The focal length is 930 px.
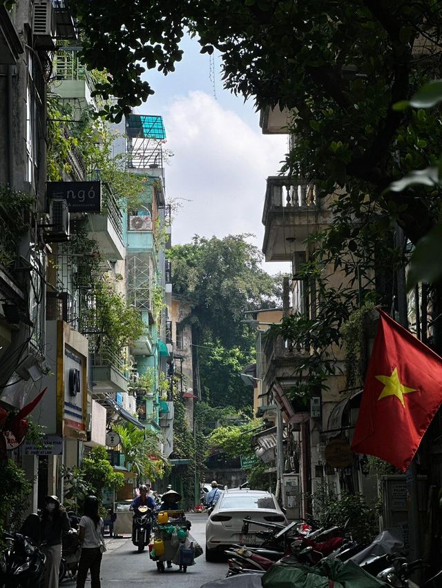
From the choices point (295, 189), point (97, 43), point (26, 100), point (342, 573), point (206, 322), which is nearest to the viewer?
point (342, 573)

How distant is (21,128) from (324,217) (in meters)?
8.87

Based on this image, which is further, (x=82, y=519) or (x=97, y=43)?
(x=82, y=519)

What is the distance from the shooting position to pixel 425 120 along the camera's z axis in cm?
749

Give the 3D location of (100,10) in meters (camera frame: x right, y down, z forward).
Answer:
(-1.11, -2.62, 8.59)

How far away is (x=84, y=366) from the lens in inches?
816

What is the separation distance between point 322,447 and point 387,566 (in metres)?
14.4

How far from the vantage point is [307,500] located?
86.3 ft

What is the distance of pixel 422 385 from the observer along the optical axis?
8070 mm

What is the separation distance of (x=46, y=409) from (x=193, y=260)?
61.0 metres

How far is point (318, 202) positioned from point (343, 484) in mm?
6346

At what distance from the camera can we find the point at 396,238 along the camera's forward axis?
36.5 ft

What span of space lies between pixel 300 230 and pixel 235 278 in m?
53.4

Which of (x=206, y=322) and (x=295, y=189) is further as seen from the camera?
(x=206, y=322)

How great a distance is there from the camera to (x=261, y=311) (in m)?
48.5

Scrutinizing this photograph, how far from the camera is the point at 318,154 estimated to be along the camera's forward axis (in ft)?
25.4

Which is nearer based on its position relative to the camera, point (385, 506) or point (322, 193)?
point (322, 193)

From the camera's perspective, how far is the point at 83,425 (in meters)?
20.6

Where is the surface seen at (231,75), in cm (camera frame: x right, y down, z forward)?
(11, -246, 1045)

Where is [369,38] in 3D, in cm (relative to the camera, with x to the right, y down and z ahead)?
(127, -220, 800)

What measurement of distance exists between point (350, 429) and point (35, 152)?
7.94 metres

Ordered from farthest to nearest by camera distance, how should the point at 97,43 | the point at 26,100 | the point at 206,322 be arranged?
the point at 206,322 → the point at 26,100 → the point at 97,43

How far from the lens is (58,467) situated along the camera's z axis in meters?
22.1
